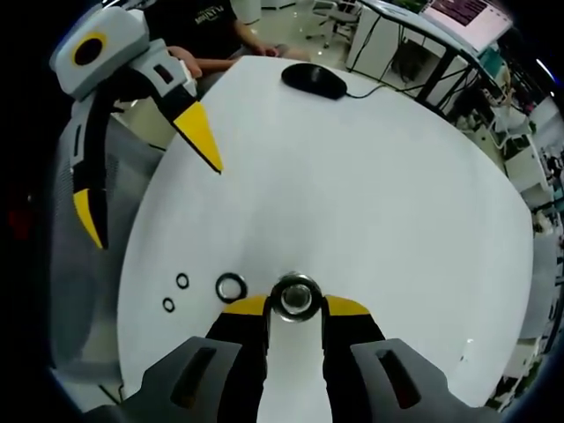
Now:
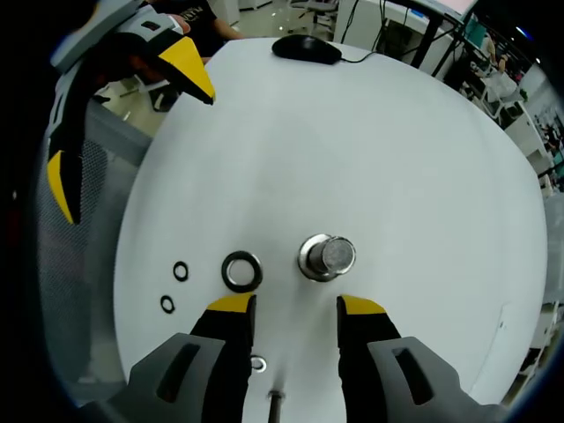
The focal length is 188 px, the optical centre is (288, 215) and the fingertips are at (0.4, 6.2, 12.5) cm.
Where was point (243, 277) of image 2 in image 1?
[232, 292]
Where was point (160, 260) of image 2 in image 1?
[165, 269]
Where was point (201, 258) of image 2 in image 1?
[201, 272]
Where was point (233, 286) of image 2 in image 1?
[223, 298]
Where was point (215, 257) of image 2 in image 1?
[212, 273]
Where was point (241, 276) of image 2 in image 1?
[230, 291]
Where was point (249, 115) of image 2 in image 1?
[250, 153]
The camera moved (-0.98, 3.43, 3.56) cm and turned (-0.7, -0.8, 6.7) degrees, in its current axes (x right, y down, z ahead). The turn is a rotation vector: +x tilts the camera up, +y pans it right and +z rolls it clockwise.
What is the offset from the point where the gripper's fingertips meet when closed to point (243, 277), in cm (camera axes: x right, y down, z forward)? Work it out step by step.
Same point in image 1: (232, 292)
Lens distortion: too large to triangulate
Estimated depth ≈ 14.3 cm
Right of the camera ≈ -3.7 cm
Down from the camera ≈ 5.0 cm
From the fingertips = (right, down, depth) - fingertips = (-3.7, 5.0, 14.3) - (0.4, 6.2, 12.5) = (-4.1, -1.2, 1.8) cm
Between the fingers? no
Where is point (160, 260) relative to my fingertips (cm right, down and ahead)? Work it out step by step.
Same point in image 1: (165, 269)
Lens distortion: too large to triangulate
Estimated depth ≈ 14.7 cm
Right of the camera ≈ -12.3 cm
Down from the camera ≈ 4.3 cm
From the fingertips = (right, down, depth) - fingertips = (-12.3, 4.3, 14.7) - (0.4, 6.2, 12.5) = (-12.7, -1.9, 2.2) cm
Between the fingers? no
